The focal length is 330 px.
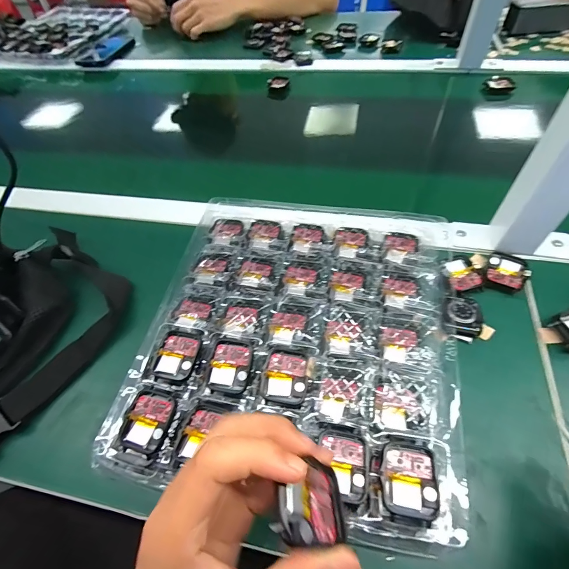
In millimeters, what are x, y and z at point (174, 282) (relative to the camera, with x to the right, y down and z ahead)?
(-114, -2, 340)

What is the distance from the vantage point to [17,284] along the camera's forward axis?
1.146 ft

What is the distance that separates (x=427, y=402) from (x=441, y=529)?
0.079 metres

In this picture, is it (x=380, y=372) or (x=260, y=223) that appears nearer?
(x=380, y=372)

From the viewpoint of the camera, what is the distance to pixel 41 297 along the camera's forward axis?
344mm

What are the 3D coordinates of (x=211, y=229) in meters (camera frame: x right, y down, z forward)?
(-0.086, -0.065, 0.387)

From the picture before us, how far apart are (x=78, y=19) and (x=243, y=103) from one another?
483 mm

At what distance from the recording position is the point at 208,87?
109.3 cm

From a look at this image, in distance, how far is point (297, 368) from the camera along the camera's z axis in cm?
27.6

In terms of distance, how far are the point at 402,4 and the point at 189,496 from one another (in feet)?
3.122

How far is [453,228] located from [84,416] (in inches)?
17.04

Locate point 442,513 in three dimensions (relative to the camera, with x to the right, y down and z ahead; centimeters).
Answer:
(10.2, 14.8, 21.4)

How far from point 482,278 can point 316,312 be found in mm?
178

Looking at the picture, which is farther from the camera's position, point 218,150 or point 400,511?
point 218,150

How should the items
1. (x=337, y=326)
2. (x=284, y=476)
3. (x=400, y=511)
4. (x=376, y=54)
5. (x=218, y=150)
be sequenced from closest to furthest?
(x=284, y=476)
(x=400, y=511)
(x=337, y=326)
(x=376, y=54)
(x=218, y=150)

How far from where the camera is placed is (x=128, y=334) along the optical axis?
354mm

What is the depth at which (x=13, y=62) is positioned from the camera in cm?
82.2

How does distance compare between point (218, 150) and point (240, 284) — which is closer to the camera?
point (240, 284)

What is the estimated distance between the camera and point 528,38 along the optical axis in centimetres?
65.8

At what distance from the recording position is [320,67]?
0.682 meters

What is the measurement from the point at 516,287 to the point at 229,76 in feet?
3.587

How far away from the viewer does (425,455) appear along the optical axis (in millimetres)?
231

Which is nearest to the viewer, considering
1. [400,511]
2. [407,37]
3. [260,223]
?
[400,511]
